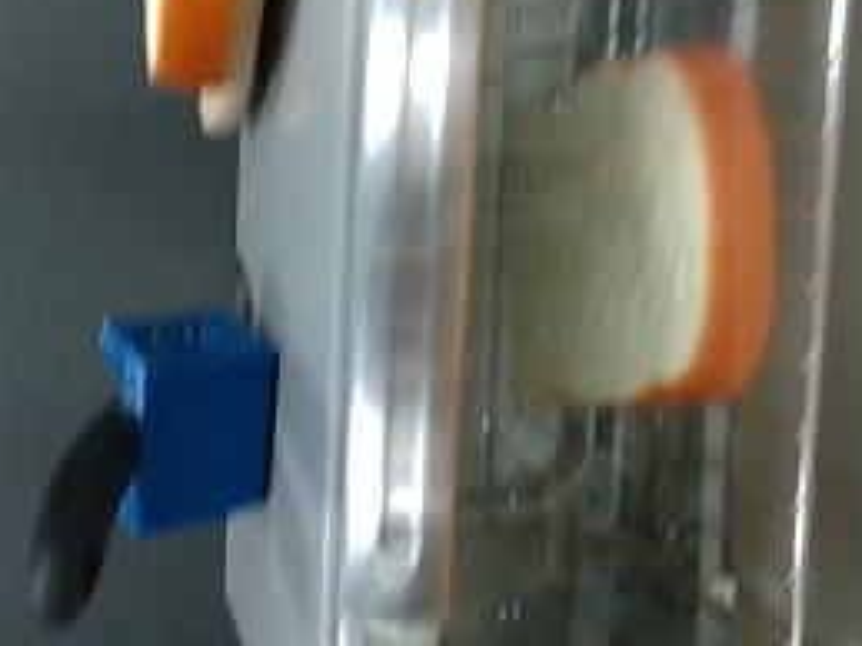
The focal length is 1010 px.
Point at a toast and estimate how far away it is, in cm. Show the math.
Pixel: (644, 231)
Edge pixels: (639, 58), (639, 404)
Apparent size = 404 - 58 = 346 px
True size ≈ 10.0 cm
Distance = focal length × true size / apparent size = 1010 × 10.0 / 346 = 29.2 cm
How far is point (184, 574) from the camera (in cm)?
64.4
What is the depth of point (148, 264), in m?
0.559
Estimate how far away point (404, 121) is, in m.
0.180
